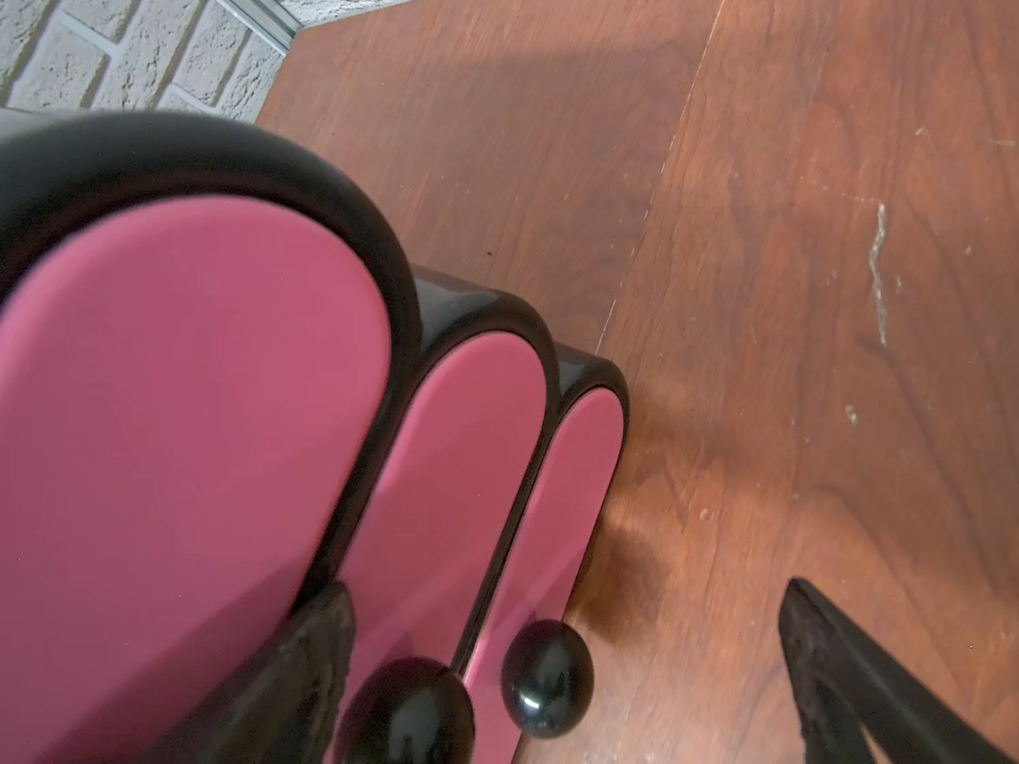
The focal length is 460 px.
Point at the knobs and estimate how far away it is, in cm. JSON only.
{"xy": [549, 680], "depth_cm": 13.8}
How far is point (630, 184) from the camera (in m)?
0.231
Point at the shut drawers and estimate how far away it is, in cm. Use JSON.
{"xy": [146, 404], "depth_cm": 5.9}
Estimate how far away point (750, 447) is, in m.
0.169
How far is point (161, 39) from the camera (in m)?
0.493
